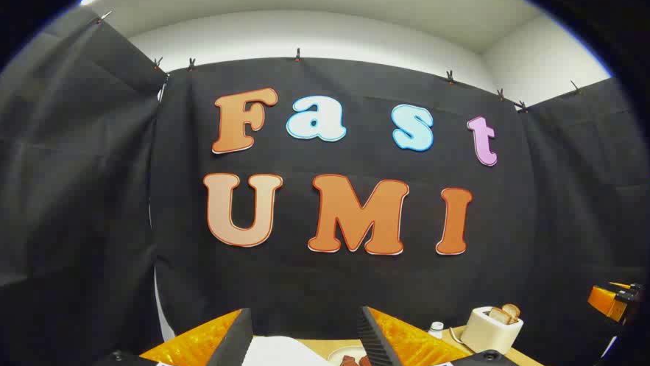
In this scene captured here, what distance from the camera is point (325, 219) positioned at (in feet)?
2.758

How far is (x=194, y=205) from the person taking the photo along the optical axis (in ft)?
2.831

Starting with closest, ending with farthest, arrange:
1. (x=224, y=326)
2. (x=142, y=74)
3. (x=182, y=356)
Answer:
(x=182, y=356), (x=224, y=326), (x=142, y=74)

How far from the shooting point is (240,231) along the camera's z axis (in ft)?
2.732

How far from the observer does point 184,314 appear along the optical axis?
75.4 cm

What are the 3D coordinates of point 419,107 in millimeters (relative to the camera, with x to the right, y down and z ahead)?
(430, -396, 962)

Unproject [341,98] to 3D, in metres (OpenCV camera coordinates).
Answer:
(0.079, -0.418, 0.961)

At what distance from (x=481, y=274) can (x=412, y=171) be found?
0.617 meters

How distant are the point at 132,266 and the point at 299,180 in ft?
2.612

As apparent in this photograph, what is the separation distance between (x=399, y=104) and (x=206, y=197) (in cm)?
93.1

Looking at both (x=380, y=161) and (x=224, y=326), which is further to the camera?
(x=380, y=161)

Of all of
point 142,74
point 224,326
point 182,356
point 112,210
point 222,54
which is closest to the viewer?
point 182,356

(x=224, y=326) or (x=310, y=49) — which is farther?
(x=310, y=49)

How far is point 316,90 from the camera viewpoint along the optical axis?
38.05 inches

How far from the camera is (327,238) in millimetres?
828

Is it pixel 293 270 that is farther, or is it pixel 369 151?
pixel 369 151

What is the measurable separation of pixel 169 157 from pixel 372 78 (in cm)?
100.1

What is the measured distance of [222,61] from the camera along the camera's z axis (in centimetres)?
99.0

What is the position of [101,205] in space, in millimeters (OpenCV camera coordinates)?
(-786, 51, 552)

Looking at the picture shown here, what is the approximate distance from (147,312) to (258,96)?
1.198 m

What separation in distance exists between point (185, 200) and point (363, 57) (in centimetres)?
115.2

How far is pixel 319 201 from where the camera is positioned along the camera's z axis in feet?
2.822

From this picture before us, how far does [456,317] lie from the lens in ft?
2.548
